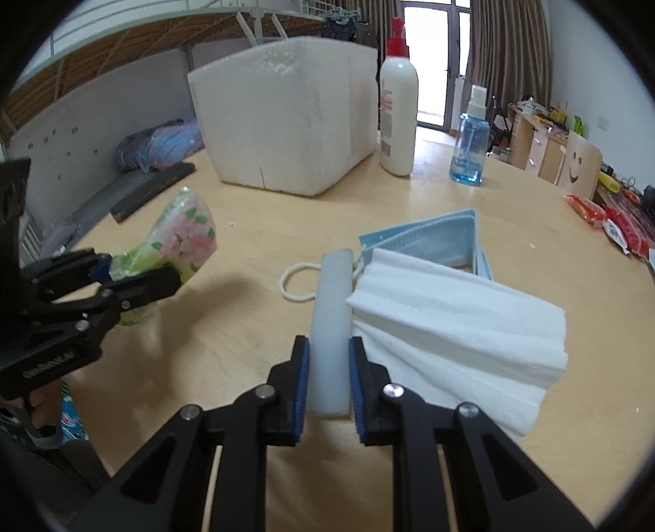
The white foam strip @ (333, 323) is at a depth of 5.0 inches.
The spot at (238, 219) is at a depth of 9.1 inches.
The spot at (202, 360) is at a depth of 5.3 inches.
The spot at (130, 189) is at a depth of 42.4 inches.
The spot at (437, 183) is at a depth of 10.3 inches.
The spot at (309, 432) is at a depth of 4.2 inches.
